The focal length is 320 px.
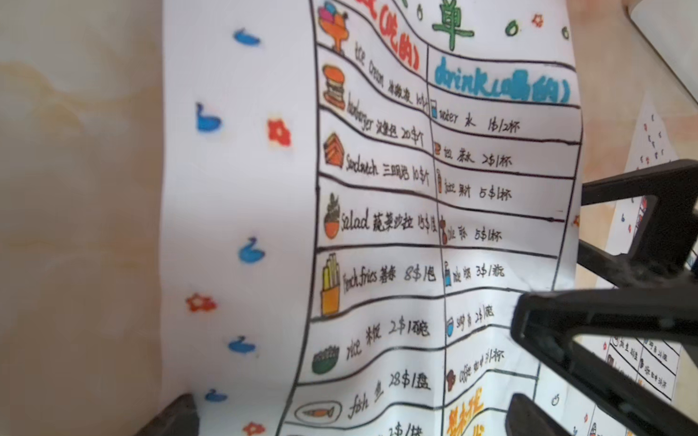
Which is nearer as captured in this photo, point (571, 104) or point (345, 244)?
point (345, 244)

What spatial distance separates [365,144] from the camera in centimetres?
9.8

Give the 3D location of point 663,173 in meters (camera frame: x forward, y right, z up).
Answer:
(0.125, 0.125, 0.016)

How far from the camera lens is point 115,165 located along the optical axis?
87 millimetres

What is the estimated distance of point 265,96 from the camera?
0.084m

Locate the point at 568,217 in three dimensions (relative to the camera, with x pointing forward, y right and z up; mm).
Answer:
(140, 97, 0)

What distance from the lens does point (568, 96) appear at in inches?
5.47

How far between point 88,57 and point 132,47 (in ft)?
0.034

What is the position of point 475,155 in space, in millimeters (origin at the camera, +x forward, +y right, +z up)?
(136, 54, 25)

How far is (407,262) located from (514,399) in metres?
0.048

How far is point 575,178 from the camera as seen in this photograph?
0.455ft

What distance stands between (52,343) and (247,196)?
6.0 cm

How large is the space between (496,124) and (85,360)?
0.529 feet

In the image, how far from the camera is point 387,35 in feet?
0.358

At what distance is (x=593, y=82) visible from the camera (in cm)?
22.2

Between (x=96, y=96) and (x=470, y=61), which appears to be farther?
(x=470, y=61)

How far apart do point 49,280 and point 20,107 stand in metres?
0.040

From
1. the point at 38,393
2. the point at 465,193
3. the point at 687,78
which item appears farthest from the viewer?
the point at 687,78

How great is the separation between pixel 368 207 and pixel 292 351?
45 mm

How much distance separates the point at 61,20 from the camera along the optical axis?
8.2 cm

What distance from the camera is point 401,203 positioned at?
4.20 inches

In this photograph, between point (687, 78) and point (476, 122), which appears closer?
point (476, 122)

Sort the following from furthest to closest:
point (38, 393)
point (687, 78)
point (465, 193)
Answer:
1. point (687, 78)
2. point (465, 193)
3. point (38, 393)
